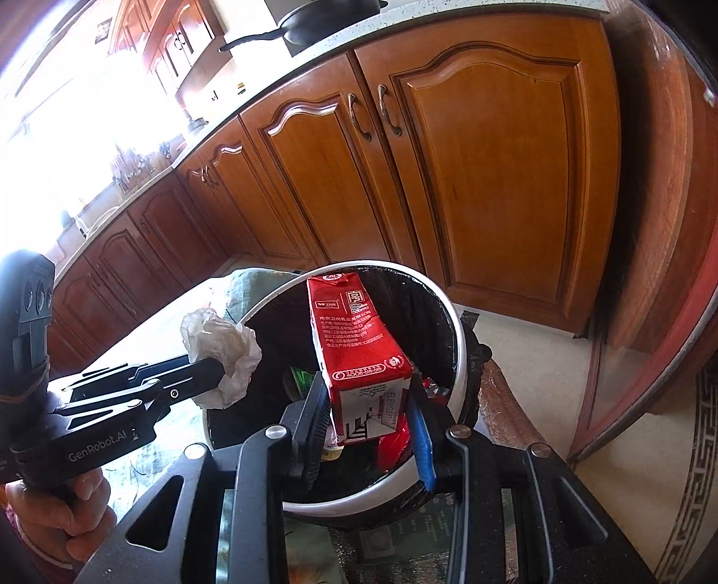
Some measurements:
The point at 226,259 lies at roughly 1592 millimetres from the camera.
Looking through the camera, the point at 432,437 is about 78 millimetres away.
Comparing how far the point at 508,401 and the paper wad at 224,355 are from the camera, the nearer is the paper wad at 224,355.
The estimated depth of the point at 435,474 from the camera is 66 millimetres.
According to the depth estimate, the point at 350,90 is 429 millimetres from the camera.
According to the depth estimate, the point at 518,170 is 390 millimetres from the camera.
